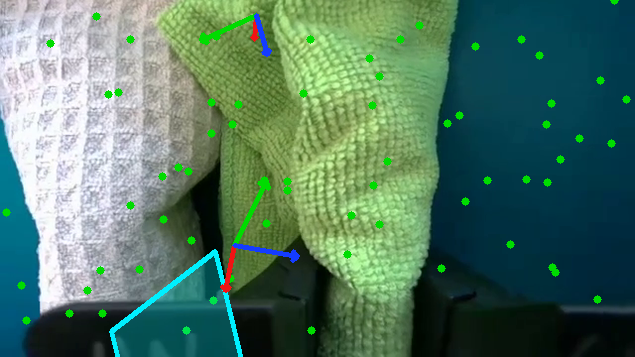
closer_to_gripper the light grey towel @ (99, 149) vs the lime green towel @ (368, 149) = the lime green towel
